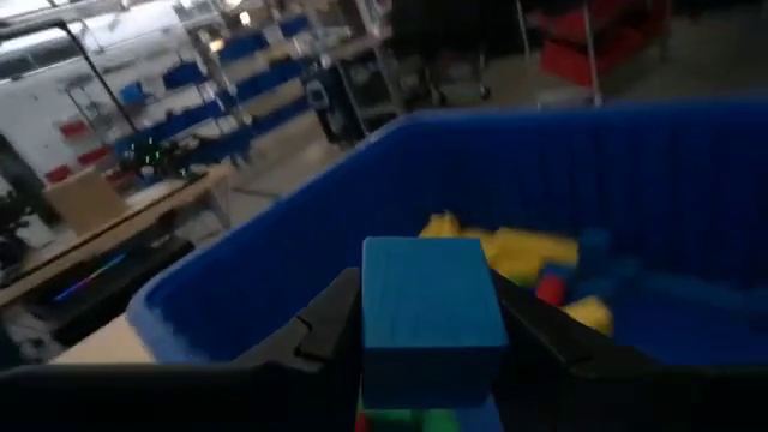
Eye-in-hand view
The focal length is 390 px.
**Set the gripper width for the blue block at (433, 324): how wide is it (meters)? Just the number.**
0.028

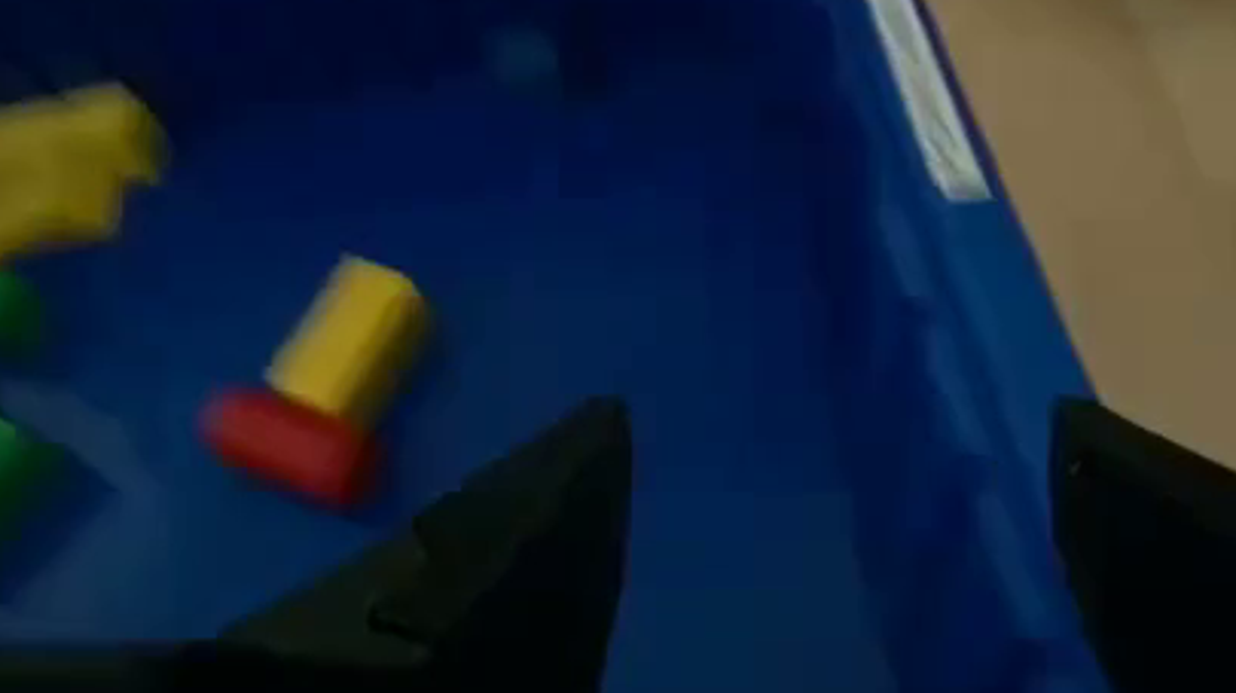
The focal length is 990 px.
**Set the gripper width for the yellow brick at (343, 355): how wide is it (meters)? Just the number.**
0.043

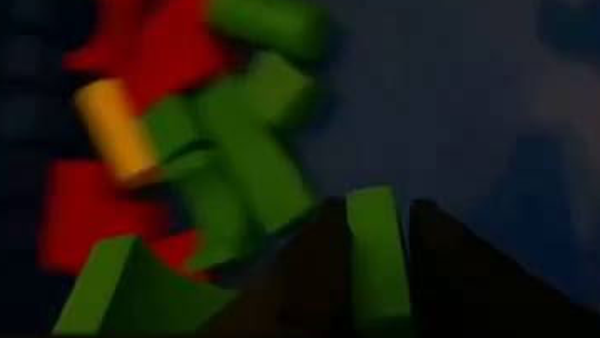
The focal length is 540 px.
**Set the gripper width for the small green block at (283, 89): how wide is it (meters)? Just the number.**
0.040

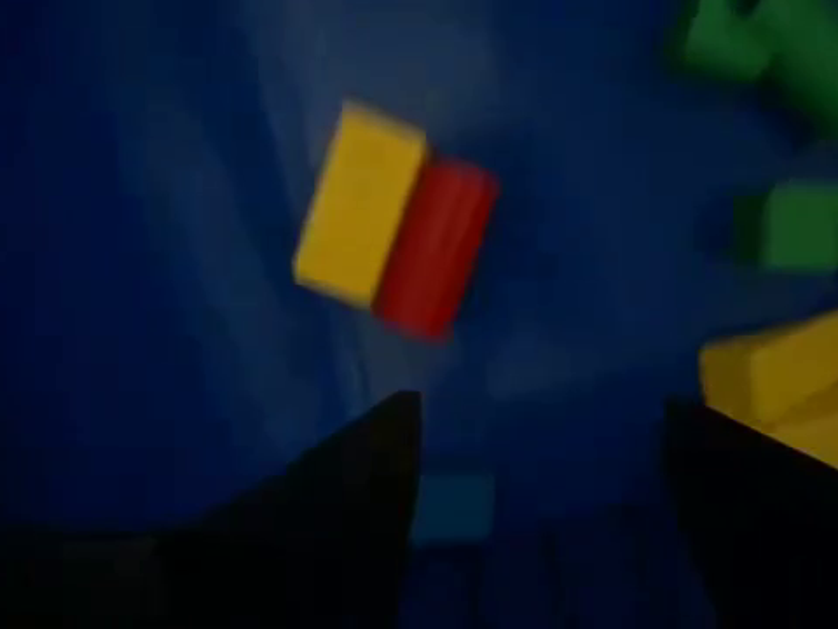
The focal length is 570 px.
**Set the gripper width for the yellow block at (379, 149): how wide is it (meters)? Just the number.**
0.029

